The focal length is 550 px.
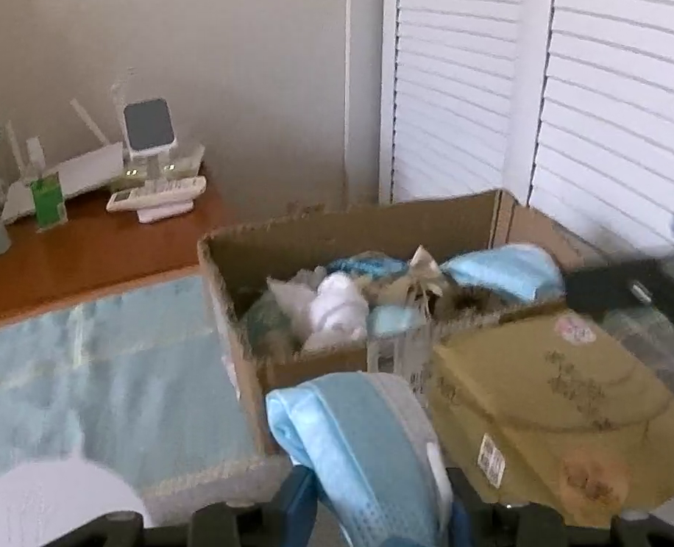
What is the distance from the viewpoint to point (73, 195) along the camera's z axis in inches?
28.77

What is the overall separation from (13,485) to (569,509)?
21.4 centimetres

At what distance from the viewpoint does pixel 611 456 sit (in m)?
0.191

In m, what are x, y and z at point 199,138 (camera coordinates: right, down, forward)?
(-0.238, -0.237, 0.915)

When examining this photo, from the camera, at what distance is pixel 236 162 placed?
0.962 m

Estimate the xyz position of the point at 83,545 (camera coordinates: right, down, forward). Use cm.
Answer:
(-4.4, 4.4, 7.7)

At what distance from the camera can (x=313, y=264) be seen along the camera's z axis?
37.5 cm

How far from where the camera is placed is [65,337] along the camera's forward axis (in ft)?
1.227

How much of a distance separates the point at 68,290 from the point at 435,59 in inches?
23.40

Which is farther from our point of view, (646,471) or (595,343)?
(595,343)

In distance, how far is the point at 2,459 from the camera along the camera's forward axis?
0.272 m

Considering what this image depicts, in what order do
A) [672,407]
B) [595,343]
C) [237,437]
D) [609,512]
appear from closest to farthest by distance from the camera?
[609,512] → [672,407] → [595,343] → [237,437]

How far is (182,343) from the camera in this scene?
362mm

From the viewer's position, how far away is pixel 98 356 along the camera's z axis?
1.156 feet

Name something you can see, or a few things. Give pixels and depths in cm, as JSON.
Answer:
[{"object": "pale blue striped cloth", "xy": [91, 385], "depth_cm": 32.7}]

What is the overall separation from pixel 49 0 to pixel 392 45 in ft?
1.895

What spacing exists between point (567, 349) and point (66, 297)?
491 millimetres

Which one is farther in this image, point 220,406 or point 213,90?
point 213,90
